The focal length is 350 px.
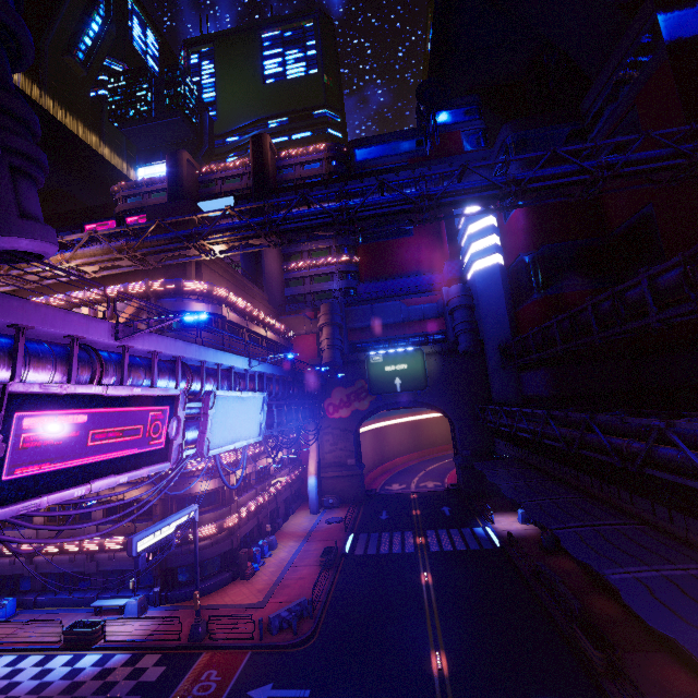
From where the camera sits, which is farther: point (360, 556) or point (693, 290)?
point (360, 556)

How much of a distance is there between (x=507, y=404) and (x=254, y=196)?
47387 mm

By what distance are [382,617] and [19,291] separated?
4149cm

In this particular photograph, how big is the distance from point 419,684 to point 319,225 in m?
24.9

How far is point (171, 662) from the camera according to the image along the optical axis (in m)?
18.4

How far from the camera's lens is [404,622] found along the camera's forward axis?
1983 cm

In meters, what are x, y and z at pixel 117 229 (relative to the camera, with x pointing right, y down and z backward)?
(-15.90, -8.19, -23.94)

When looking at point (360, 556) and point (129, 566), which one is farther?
point (360, 556)

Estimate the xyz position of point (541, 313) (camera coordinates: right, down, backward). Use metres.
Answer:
(19.43, -3.58, -35.22)

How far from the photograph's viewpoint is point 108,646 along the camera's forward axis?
2002 cm

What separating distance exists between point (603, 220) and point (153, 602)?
166 ft

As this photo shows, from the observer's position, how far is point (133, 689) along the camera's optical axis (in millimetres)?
16797

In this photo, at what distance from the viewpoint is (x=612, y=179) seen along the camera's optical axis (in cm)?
2056

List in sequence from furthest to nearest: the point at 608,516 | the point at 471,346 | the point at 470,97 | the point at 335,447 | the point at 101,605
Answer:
the point at 470,97 > the point at 335,447 > the point at 471,346 > the point at 101,605 > the point at 608,516

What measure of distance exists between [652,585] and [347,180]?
55896 mm

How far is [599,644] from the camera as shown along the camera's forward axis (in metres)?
15.4

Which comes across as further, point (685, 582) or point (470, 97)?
point (470, 97)

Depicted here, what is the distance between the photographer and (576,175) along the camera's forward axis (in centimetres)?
2033

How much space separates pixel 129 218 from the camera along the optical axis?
58719 millimetres

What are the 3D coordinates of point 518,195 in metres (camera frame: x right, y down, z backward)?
(10.32, -9.32, -21.23)

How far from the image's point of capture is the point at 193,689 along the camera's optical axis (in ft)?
53.9

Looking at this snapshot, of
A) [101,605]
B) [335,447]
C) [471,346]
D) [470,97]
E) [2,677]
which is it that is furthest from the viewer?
[470,97]

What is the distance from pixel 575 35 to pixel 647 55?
28.2m
